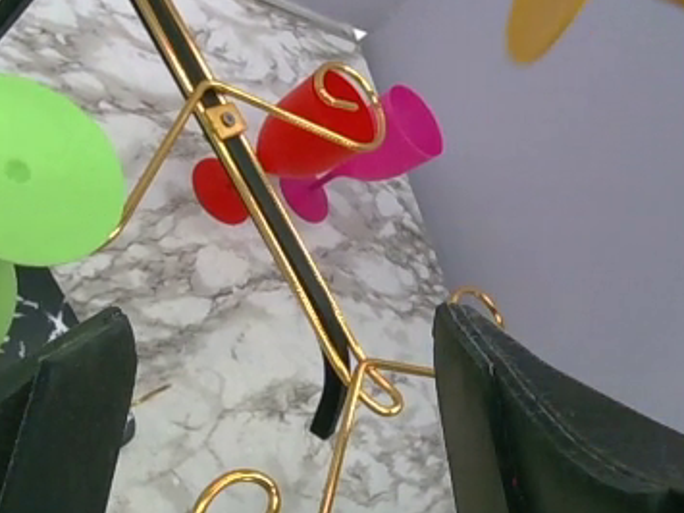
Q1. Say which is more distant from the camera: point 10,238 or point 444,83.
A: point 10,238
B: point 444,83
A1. B: point 444,83

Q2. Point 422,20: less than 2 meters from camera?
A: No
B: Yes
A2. B: Yes

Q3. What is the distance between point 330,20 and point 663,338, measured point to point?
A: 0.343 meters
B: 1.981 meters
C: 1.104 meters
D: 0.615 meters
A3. D: 0.615 meters

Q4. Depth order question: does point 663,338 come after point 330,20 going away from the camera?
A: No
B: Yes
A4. A: No

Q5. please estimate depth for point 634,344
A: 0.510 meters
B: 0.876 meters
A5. B: 0.876 meters

